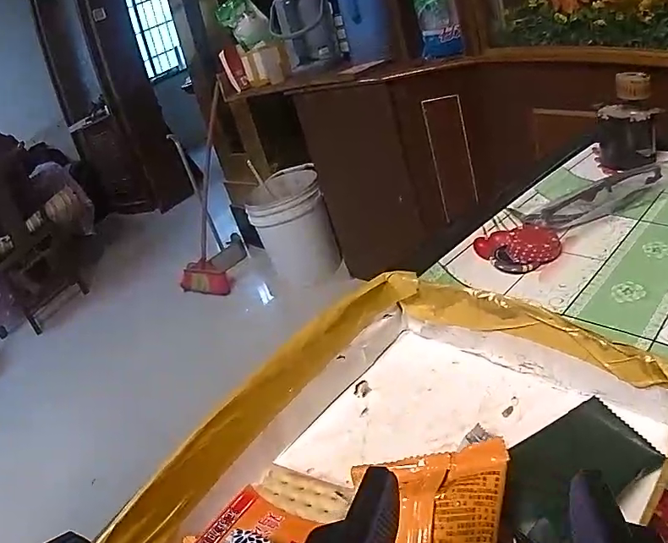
Range to the dark green packet @ (x=585, y=441), in m?
=> 0.19 m
distance camera the small dark jar @ (x=626, y=128)
In m, please.
=> 0.42 m
What is the depth value of the surface at (x=485, y=126), in m?
=> 1.35 m
The surface at (x=370, y=41) further away than the surface at (x=624, y=8)?
=> Yes
